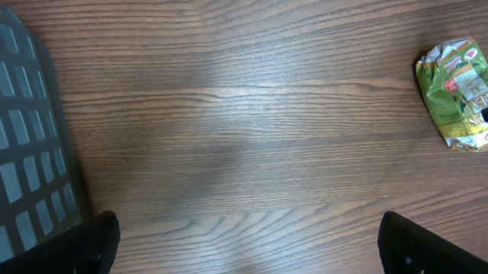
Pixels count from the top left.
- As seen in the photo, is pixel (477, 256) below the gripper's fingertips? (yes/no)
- Yes.
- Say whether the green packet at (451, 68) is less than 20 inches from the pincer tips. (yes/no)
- Yes.
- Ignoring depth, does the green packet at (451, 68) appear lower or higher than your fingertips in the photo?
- Higher.
